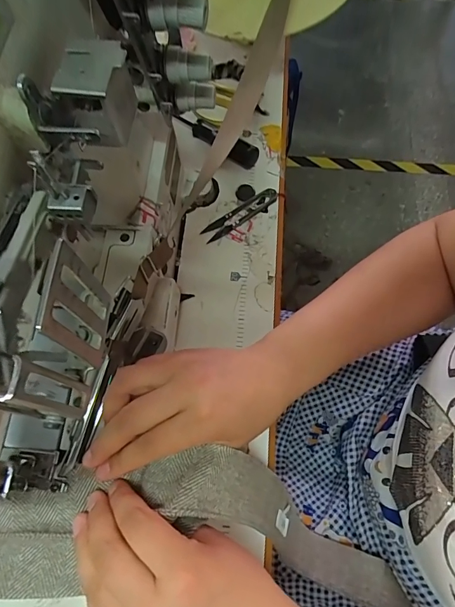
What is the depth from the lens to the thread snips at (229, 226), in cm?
45.0
